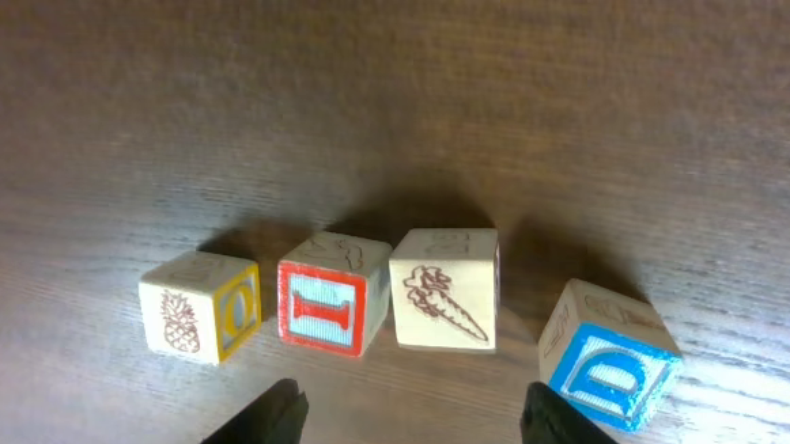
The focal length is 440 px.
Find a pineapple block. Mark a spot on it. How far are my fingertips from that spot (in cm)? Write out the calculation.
Where the fingertips would meet: at (408, 404), depth ≈ 9.5 cm
Pineapple block: at (200, 289), depth ≈ 15.1 cm
Ahead = object depth - fingertip depth = 15.1 - 9.5 = 5.6 cm
Right of the fingertips ≈ -7.2 cm
Down from the fingertips ≈ -1.9 cm
Straight-line distance = √(ahead² + right² + down²) = √(5.6² + (-7.2)² + (-1.9)²) = 9.3 cm
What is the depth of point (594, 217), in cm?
14.1
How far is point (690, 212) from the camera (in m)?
0.134
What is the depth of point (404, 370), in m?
0.178
